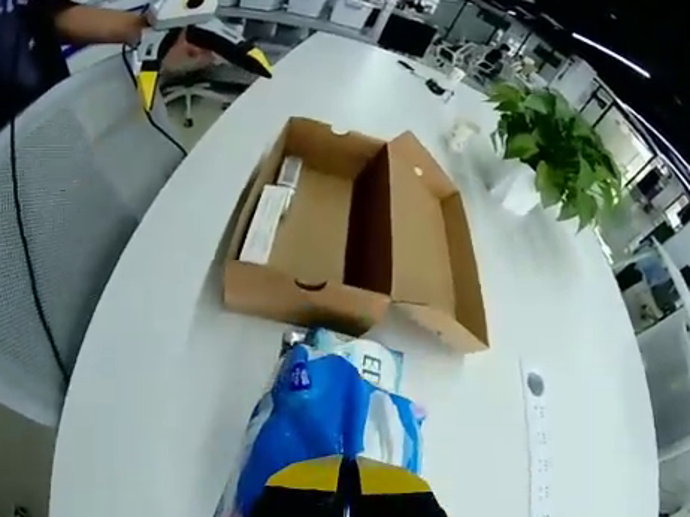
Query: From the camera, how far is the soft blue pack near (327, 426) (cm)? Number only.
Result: 11.8
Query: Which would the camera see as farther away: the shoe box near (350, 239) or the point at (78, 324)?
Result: shoe box near (350, 239)
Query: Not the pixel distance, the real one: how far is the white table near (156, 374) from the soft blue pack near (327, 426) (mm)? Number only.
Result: 225
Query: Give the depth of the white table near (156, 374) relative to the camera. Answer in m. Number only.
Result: 0.252
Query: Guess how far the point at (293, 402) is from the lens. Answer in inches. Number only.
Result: 5.2
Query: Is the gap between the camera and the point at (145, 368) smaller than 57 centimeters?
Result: yes
